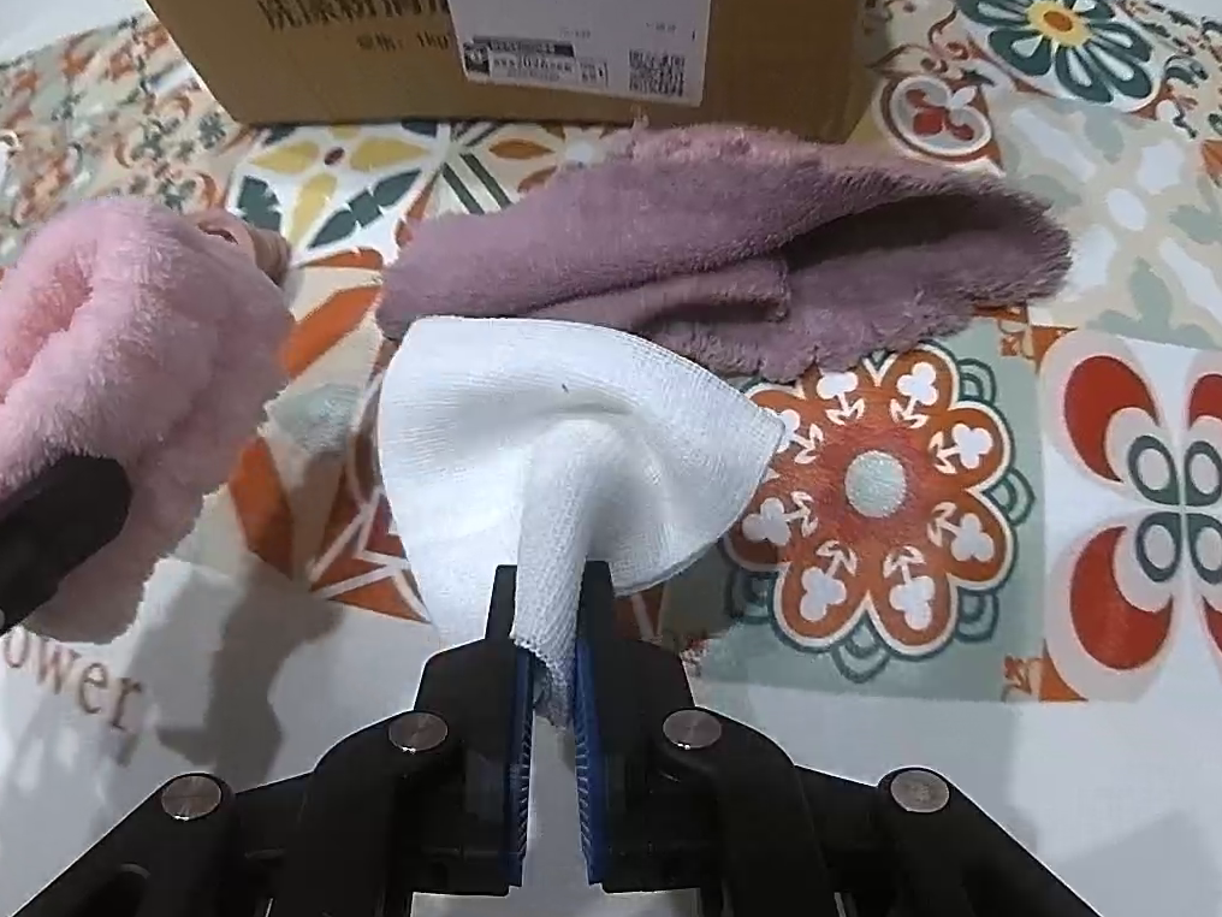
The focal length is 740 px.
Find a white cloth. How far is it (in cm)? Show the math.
Location: (539, 449)
Endpoints: (390, 365), (673, 573)
Size in pixels = sqrt((673 - 390)^2 + (573 - 365)^2) = 351 px
Real size ≈ 6.1 cm
Depth = focal length * real size / size in pixels = 740 * 6.1 / 351 = 12.9 cm
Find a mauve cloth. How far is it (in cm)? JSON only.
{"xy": [760, 253], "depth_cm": 17.1}
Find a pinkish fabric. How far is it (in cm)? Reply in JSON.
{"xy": [131, 335], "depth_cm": 10.4}
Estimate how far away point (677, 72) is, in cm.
19.3
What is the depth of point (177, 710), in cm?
16.8
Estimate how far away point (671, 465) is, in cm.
11.8
